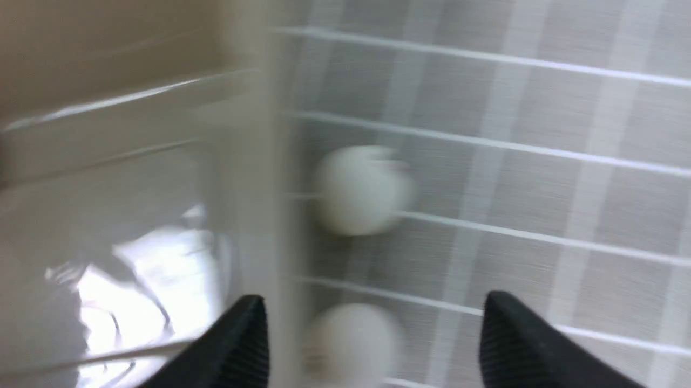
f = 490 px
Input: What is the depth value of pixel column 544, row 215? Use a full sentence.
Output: Pixel column 544, row 215 appears at a camera distance of 9.0 inches.
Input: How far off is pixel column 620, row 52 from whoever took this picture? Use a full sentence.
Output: The distance from the camera to pixel column 620, row 52 is 8.9 inches.
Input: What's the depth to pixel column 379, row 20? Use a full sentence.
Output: The distance from the camera to pixel column 379, row 20 is 9.6 inches.
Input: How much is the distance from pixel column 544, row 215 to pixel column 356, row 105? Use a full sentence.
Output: Going straight from pixel column 544, row 215 to pixel column 356, row 105 covers 4.1 inches.
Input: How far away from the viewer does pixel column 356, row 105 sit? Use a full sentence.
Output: The distance from the camera to pixel column 356, row 105 is 9.7 inches.
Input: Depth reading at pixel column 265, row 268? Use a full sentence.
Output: The estimated depth of pixel column 265, row 268 from the camera is 9.8 inches.
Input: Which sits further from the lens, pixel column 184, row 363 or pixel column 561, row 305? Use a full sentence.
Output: Of pixel column 561, row 305 and pixel column 184, row 363, the more remote from the camera is pixel column 561, row 305.
